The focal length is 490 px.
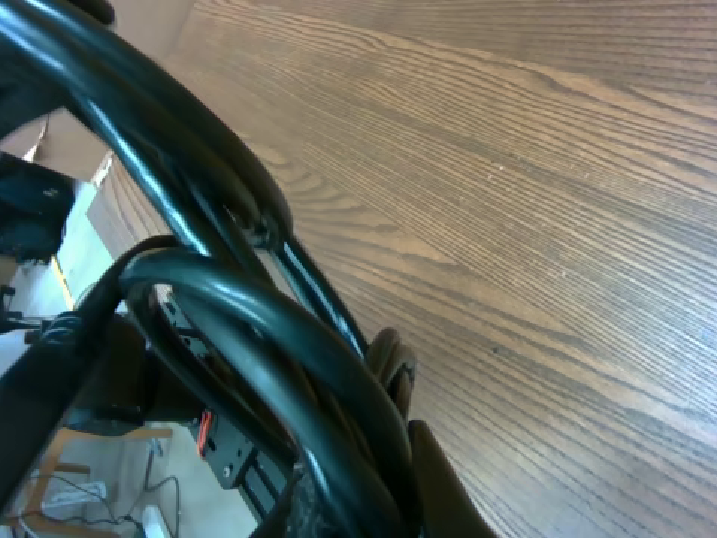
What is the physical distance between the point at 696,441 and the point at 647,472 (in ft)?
0.102

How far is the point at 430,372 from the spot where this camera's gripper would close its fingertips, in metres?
0.270

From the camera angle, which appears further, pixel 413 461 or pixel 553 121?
pixel 553 121

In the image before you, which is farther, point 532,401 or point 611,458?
point 532,401

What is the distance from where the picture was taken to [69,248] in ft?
10.658

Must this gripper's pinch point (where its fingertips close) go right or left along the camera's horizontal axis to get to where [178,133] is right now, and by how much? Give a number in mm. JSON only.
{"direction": "left", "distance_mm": 35}

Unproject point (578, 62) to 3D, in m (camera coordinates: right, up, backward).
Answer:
(0.163, 0.152, -0.343)

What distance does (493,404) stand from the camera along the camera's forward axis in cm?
32.0

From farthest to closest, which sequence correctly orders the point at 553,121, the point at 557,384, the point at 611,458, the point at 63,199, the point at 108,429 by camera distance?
the point at 63,199
the point at 108,429
the point at 553,121
the point at 557,384
the point at 611,458

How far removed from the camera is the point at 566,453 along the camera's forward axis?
283mm

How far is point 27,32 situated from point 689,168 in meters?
0.324

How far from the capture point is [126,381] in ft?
1.270

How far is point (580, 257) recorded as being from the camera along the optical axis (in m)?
0.307

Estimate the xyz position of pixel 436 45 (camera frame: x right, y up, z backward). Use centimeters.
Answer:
(7.3, 20.5, -43.9)

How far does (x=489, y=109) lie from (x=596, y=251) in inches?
5.96

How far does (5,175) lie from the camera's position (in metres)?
3.318

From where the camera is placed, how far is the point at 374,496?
6.6 cm

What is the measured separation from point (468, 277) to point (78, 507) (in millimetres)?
2243

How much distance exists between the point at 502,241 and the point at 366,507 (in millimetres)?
305

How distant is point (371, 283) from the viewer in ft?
1.365

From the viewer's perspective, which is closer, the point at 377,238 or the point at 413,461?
the point at 413,461

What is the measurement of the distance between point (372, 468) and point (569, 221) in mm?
291

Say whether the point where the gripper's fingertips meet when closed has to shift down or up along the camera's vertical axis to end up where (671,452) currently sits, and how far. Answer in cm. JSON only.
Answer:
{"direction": "down", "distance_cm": 6.5}

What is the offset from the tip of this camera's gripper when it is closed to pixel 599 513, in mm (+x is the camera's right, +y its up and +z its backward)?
(130, -104, -169)

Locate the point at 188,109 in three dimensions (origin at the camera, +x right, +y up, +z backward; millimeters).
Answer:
(-27, 25, -79)

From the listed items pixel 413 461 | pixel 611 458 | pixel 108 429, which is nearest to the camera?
pixel 413 461

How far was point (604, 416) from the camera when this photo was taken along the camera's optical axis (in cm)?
27.5
